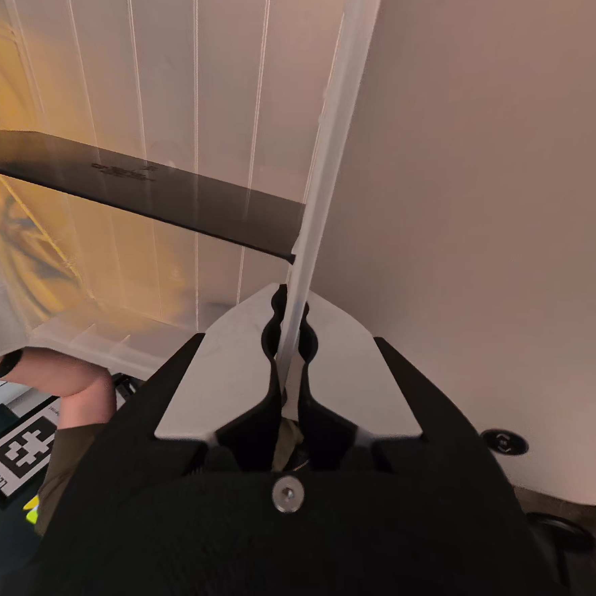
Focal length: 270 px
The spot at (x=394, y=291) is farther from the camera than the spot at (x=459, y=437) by 15.8 cm.
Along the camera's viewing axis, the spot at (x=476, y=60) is 13.8 cm out.
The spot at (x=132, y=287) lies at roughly 23.9 cm from the camera.
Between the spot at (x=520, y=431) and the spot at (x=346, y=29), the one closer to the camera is the spot at (x=346, y=29).
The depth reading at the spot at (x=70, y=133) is 19.3 cm.
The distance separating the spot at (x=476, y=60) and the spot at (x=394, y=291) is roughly 14.0 cm.
